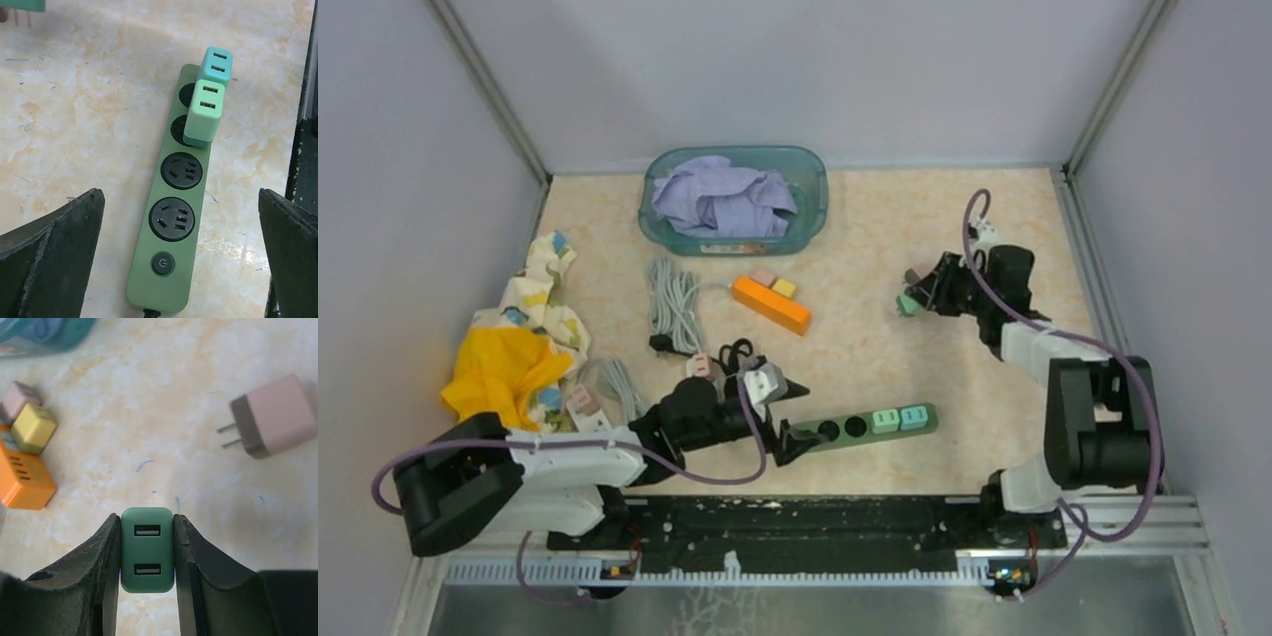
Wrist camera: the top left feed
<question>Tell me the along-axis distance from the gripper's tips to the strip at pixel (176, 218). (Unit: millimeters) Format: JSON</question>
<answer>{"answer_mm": 29}</answer>
